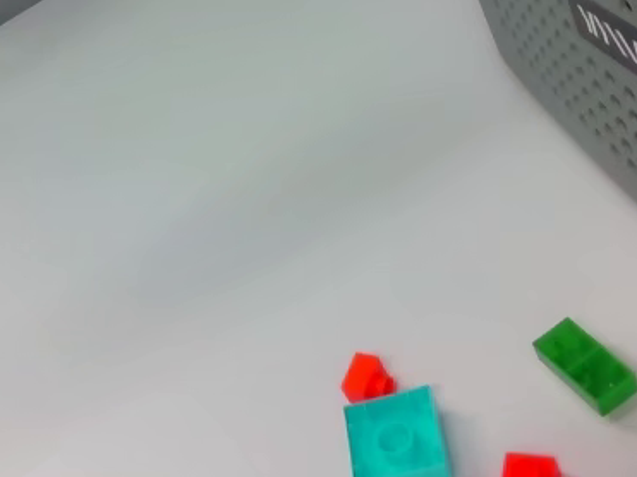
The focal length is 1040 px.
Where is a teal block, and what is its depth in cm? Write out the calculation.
Pixel: (394, 441)
Opposite edges: (350, 454), (443, 433)
Size in the image = sqrt((443 - 350)^2 + (454 - 433)^2) = 95 px
True size ≈ 3.3 cm
Depth = focal length * true size / size in the image = 1040 * 3.3 / 95 = 36.1 cm
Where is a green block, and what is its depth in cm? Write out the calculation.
Pixel: (586, 364)
Opposite edges: (570, 384), (606, 345)
Size in the image = sqrt((606 - 570)^2 + (384 - 345)^2) = 53 px
True size ≈ 1.7 cm
Depth = focal length * true size / size in the image = 1040 * 1.7 / 53 = 33.4 cm
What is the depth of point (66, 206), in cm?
54.9
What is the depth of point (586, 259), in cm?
38.1
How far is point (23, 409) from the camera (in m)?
0.453
